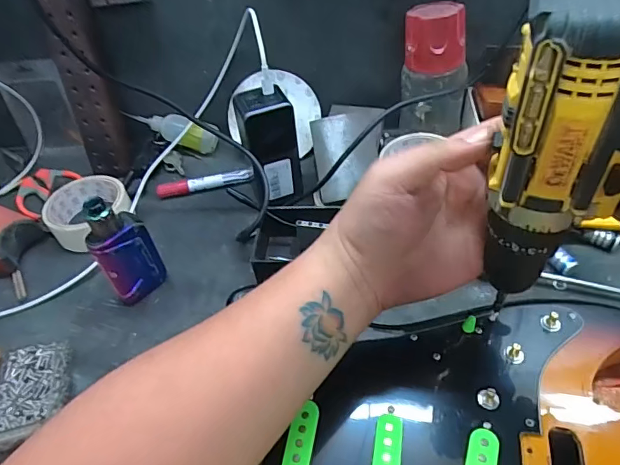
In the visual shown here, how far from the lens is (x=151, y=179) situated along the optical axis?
59.5 centimetres

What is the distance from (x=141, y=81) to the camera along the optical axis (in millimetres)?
587

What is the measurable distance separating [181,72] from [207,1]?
101 millimetres

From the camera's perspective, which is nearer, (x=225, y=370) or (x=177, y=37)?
(x=225, y=370)

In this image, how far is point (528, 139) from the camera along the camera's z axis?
0.723ft

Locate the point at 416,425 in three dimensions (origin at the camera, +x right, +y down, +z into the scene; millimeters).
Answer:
(72, 131, 316)

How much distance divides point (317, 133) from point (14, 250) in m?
0.364

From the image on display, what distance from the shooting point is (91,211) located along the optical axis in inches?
15.49

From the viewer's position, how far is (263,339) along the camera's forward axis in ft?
0.881

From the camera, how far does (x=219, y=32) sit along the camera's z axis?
566mm

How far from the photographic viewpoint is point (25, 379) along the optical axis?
0.409 m

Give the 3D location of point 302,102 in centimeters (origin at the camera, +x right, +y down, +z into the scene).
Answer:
(-1.0, -16.9, 60.5)

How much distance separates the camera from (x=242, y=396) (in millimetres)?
263

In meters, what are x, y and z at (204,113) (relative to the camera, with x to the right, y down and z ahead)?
(-0.140, -0.156, 0.613)

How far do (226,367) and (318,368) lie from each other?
6.3 centimetres

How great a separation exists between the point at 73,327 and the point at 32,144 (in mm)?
333

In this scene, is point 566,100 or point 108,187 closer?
point 566,100

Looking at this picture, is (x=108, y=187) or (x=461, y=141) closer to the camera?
(x=461, y=141)

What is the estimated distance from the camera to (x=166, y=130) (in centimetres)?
64.2

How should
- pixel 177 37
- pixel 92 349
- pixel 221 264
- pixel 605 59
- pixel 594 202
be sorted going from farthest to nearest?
pixel 177 37, pixel 221 264, pixel 92 349, pixel 594 202, pixel 605 59

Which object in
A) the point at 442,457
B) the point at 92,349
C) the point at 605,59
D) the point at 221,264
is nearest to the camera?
the point at 605,59

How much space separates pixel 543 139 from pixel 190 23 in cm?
47.5

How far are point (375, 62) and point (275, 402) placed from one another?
437mm
